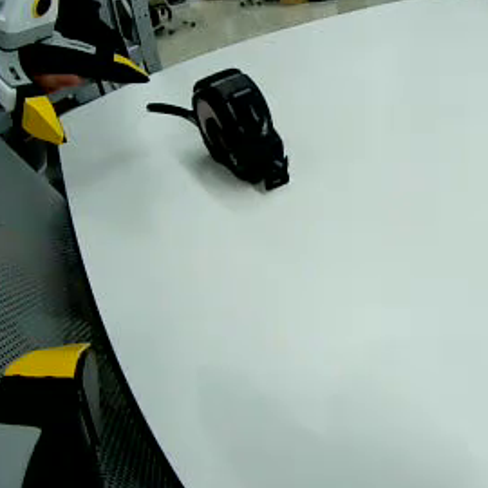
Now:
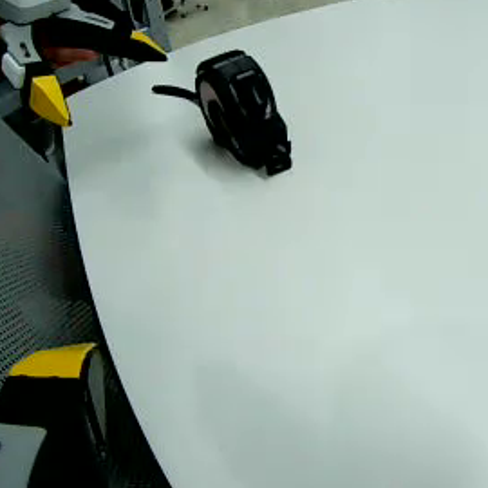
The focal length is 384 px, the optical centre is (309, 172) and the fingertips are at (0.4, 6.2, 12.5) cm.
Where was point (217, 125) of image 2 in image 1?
[215, 142]
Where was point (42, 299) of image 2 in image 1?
[48, 315]
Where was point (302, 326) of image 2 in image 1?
[303, 333]
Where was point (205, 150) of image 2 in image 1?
[201, 166]
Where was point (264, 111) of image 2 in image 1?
[261, 128]
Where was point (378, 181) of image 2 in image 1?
[373, 192]
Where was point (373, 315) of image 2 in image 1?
[371, 321]
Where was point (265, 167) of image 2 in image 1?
[263, 182]
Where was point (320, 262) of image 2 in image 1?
[320, 271]
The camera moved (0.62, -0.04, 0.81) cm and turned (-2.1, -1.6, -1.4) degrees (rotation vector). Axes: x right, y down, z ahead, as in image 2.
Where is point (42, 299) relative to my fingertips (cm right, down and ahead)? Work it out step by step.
Match in image 1: (48, 315)
Lens distortion: significant, but it mostly cancels in the depth
Without the rotation = (48, 315) rotated by (2.1, 1.6, 1.4) degrees = (63, 291)
Shift in x = 63 - 42 = 21 px
Pixels from centre = 63 - 309 = -246 px
Depth = (focal length * move right - pixels from centre * move ahead) / shift = (384 * 0.62 - (-246) * 0.81) / 21 = (238.08 - (-199.26)) / 21 = 437.34 / 21 = 20.8 cm
Right of the camera: about -18.5 cm
Down from the camera: about 8.8 cm
Offset = (right, down, depth) - fingertips = (-18.5, 8.8, 20.8) - (0.4, 6.2, 12.5) = (-18.9, 2.6, 8.3) cm
Between the fingers? no
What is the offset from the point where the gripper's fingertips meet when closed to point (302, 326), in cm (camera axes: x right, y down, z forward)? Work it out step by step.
Match in image 1: (303, 333)
Lens distortion: too large to triangulate
Depth: about 19.8 cm
Right of the camera: about -0.4 cm
Down from the camera: about 8.4 cm
Offset = (right, down, depth) - fingertips = (-0.4, 8.4, 19.8) - (0.4, 6.2, 12.5) = (-0.8, 2.2, 7.3) cm
Between the fingers? no
